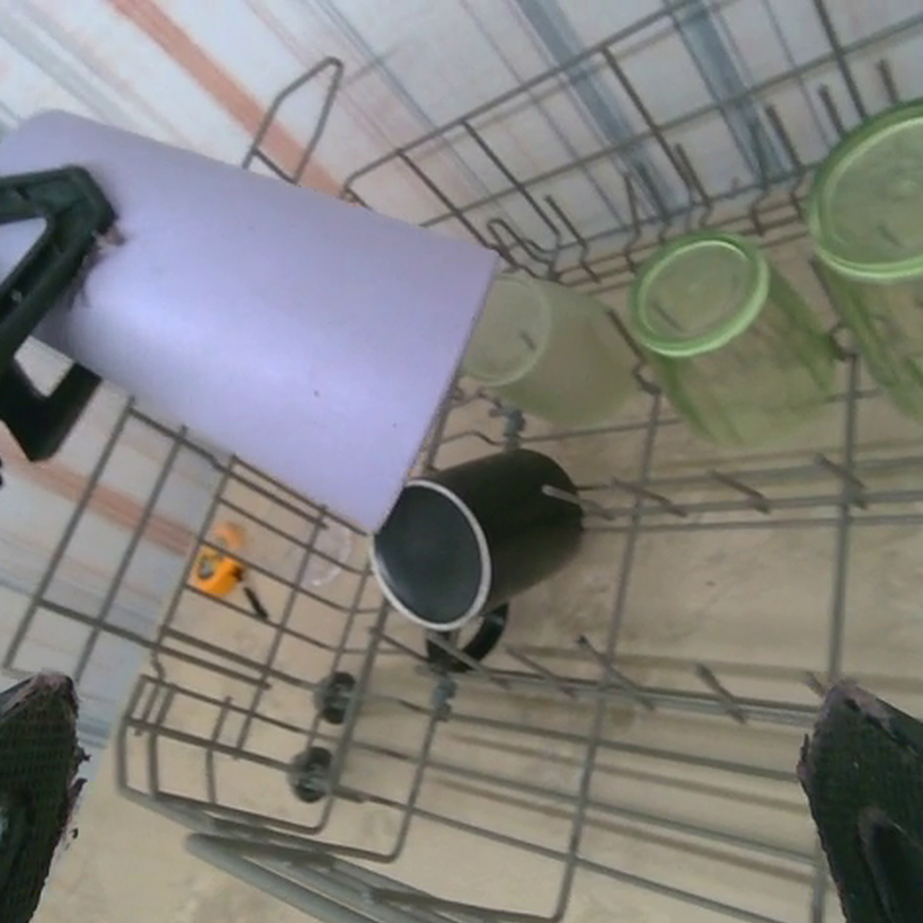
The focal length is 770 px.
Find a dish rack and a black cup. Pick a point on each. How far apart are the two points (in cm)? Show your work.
Dish rack: at (584, 769), depth ≈ 38.3 cm
Black cup: at (471, 535), depth ≈ 37.8 cm
Gap across the image ≈ 13.1 cm
Depth gap = 38.3 - 37.8 = 0.5 cm
Total distance = √(gap across the image² + depth gap²) = √(13.1² + 0.5²) = 13.1 cm
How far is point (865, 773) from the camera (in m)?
0.081
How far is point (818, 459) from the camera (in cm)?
39.8
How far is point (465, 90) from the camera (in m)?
0.569
